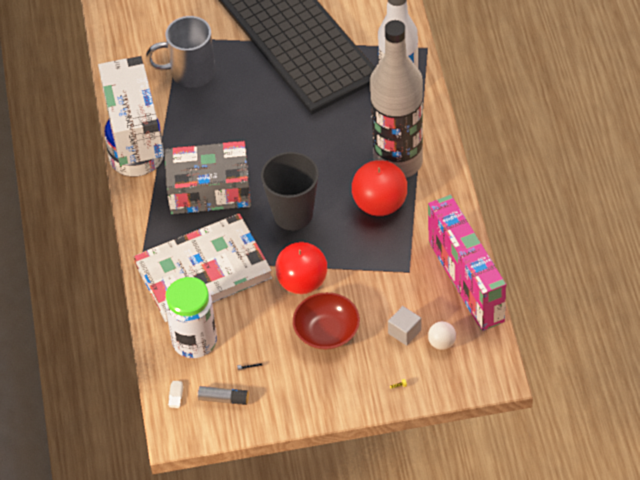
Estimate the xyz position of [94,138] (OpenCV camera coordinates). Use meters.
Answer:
(-0.454, -0.205, 4.343)

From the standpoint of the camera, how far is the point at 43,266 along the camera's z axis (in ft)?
13.65

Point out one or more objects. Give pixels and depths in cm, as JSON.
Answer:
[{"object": "bottle", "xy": [397, 104], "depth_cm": 312.8}, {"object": "box", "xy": [466, 262], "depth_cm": 305.6}]

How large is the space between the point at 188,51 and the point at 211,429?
2.082 feet

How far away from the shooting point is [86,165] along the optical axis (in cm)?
430.3

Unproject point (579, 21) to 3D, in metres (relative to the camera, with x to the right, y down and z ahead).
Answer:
(0.538, -0.453, 4.469)

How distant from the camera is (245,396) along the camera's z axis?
119.34 inches

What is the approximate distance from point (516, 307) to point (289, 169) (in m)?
0.97

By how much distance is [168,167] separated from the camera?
3.22 metres

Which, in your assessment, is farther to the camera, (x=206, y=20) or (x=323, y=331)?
(x=206, y=20)

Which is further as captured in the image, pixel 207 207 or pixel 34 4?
pixel 34 4

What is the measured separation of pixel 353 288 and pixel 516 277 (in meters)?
0.99

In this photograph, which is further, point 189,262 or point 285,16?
point 285,16

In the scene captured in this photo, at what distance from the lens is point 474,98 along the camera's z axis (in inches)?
171.65

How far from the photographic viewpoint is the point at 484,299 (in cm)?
303.7

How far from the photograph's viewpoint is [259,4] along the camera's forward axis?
3.47 metres

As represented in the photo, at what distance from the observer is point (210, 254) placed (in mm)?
3177

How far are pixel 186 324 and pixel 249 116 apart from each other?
46.3 centimetres
